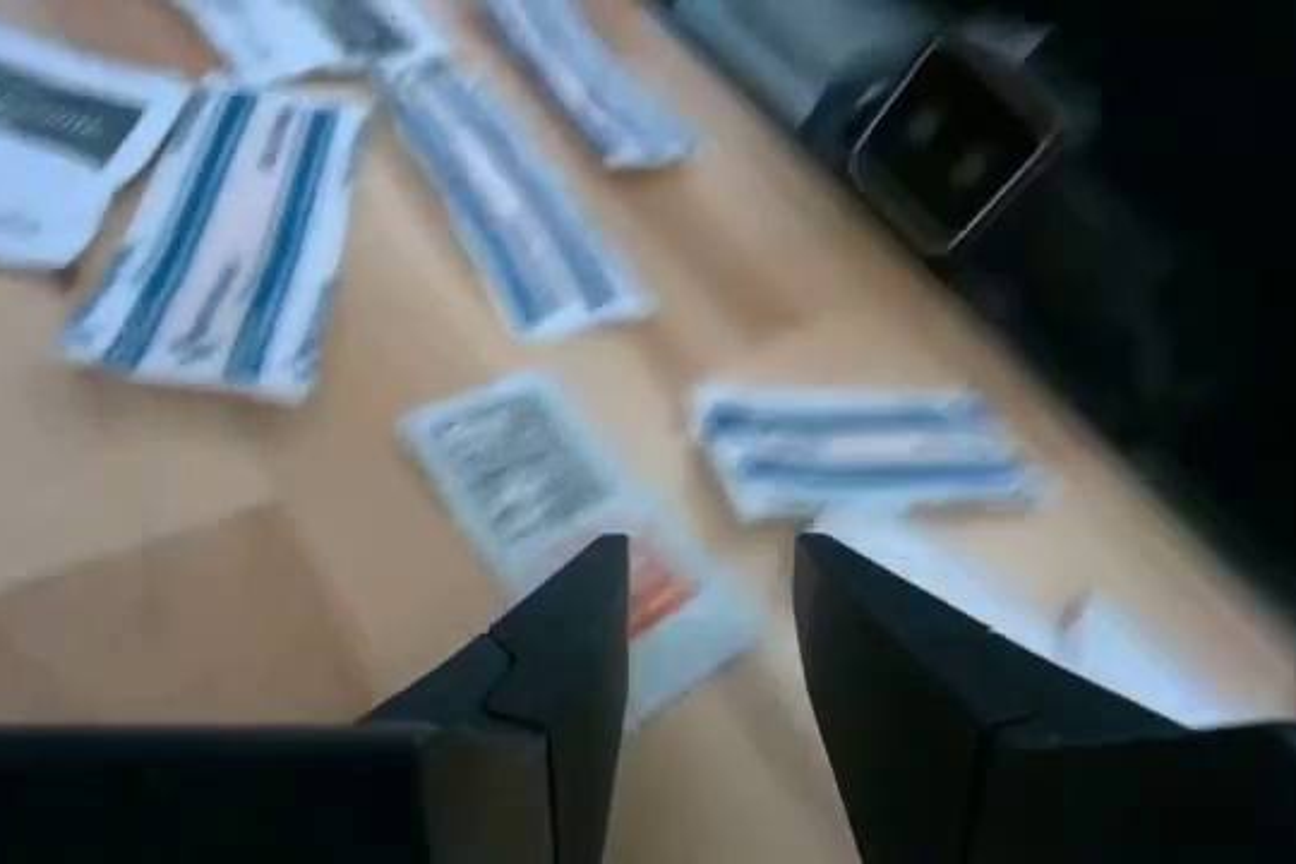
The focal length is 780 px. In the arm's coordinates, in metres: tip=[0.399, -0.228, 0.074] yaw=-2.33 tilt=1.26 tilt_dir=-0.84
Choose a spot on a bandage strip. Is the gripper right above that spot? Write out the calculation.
Bandage strip: pixel (858, 450)
Spot straight below the gripper: (679, 656)
Offset right in the image: about 0.040 m
Offset up in the image: about 0.056 m
Image right, in the arm's axes = (cos(yaw), sin(yaw)) = (cos(-2.33), sin(-2.33)) = (-0.688, -0.725)
Image up, in the arm's axes = (-sin(yaw), cos(yaw)) = (0.725, -0.688)
Move = offset right * image right + offset up * image up = 0.040 * (-0.688, -0.725) + 0.056 * (0.725, -0.688) = (0.013, -0.068) m
New position = tip + move = (0.399, -0.228) + (0.013, -0.068) = (0.412, -0.296) m
Length of the move = sqrt(0.013^2 + (-0.068)^2) = 0.069 m
Lined up (within 0.02 m)? 0.069 >= 0.02, so no
